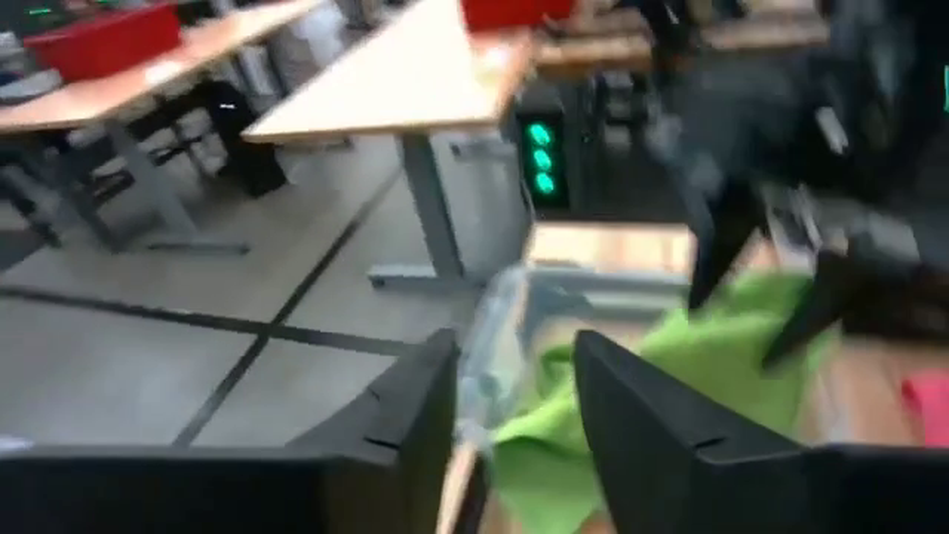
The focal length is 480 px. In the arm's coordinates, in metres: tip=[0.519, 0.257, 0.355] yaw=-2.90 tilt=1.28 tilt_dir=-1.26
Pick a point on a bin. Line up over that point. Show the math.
Bin: at (497, 318)
Going straight down, the gripper lands: below the image
Offset right in the image ≈ -0.038 m
Offset up in the image ≈ 0.241 m
Image right, in the arm's axes = (cos(yaw), sin(yaw)) = (cos(-2.90), sin(-2.90)) = (-0.971, -0.239)
Image up, in the arm's axes = (-sin(yaw), cos(yaw)) = (0.239, -0.971)
Move = offset right × image right + offset up × image up = -0.038 × (-0.971, -0.239) + 0.241 × (0.239, -0.971) = (0.094, -0.225) m
New position = tip + move = (0.519, 0.257) + (0.094, -0.225) = (0.613, 0.032) m
Distance to move = √(0.094² + (-0.225)²) = 0.244 m
Lined up to begin with (within 0.02 m)? 0.244 ≥ 0.02, so no
